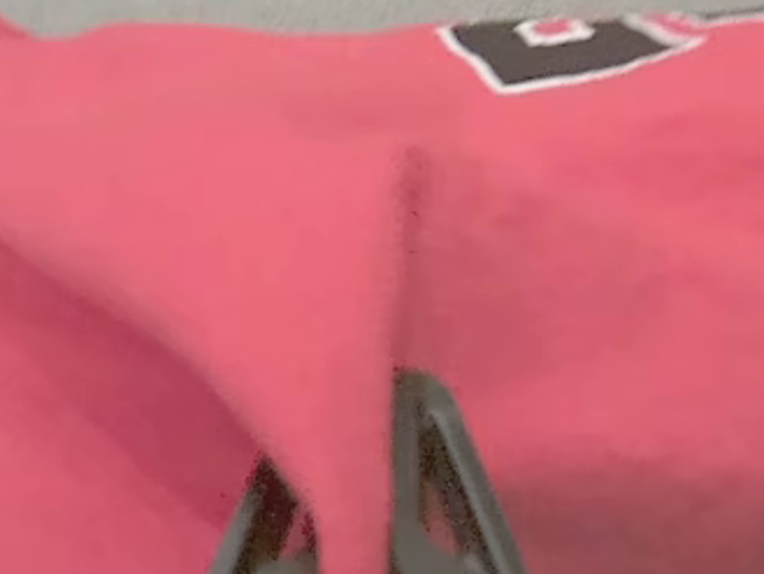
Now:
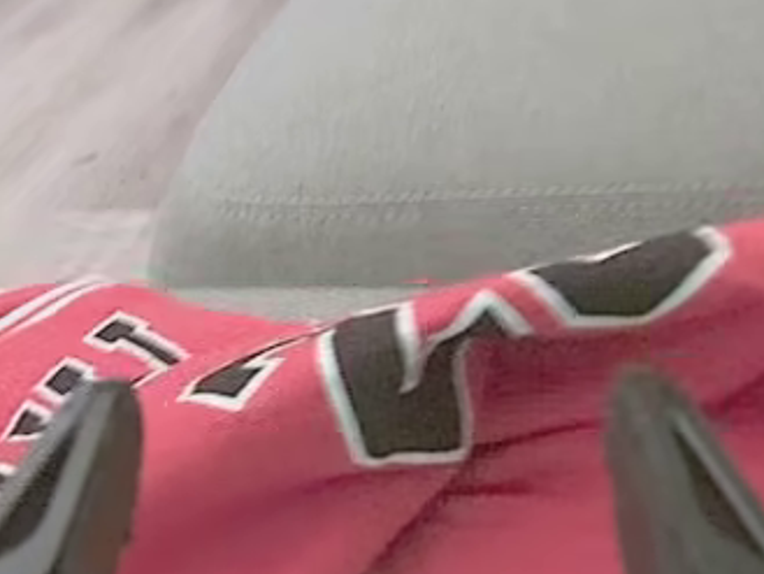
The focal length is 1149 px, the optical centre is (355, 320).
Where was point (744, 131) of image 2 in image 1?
out of view
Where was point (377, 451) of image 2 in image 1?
moved
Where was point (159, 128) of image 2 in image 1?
out of view
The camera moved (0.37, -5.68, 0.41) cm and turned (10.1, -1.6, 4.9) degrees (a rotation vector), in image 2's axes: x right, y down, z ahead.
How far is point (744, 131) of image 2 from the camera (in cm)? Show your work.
Match in image 1: out of view, so can't triangulate
Estimated depth ≈ 48.3 cm
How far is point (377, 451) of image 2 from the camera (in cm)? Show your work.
Match in image 1: it moved, so can't triangulate
Estimated depth ≈ 20.8 cm
